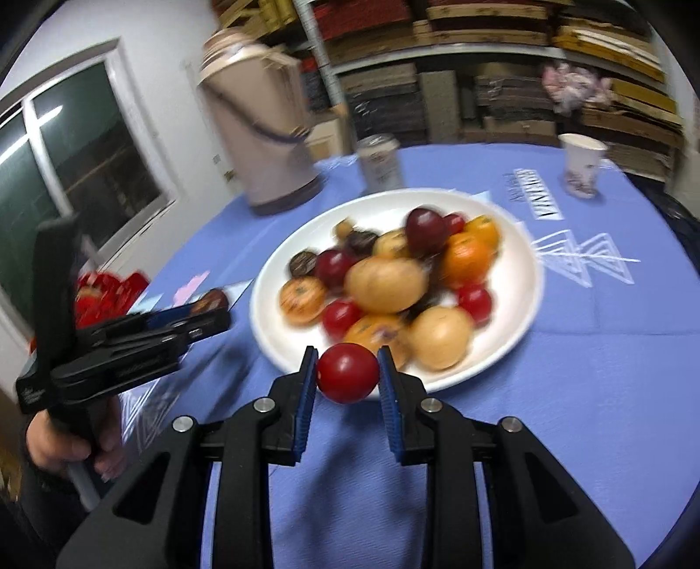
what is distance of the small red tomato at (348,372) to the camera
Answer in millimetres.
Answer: 105 millimetres
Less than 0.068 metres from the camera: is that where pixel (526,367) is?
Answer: No
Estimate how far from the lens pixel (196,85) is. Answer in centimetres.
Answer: 102.2 centimetres
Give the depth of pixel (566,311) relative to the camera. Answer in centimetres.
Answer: 16.7 centimetres
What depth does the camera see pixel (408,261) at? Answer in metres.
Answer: 0.156 metres
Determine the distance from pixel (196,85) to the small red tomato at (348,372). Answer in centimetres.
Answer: 172.6 centimetres
